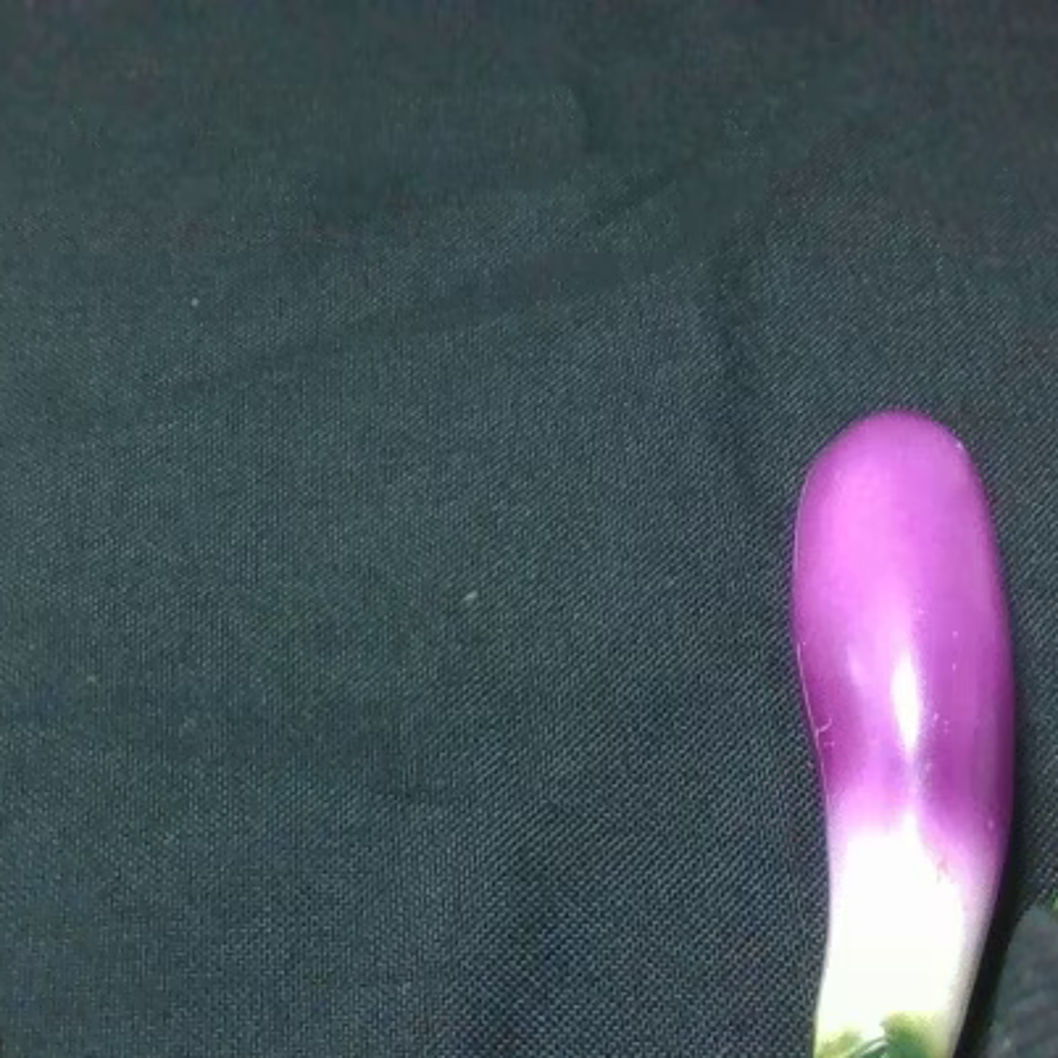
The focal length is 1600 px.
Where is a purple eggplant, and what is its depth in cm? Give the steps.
Location: (904, 619)
Endpoints: (825, 815), (1009, 817)
Size in pixels = √((1009 − 825)² + (817 − 815)²) = 184 px
Actual size ≈ 4.0 cm
Depth = focal length × actual size / size in pixels = 1600 × 4.0 / 184 = 34.8 cm
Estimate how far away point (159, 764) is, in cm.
39.8
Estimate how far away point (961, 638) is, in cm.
36.9
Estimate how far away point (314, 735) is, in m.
0.401
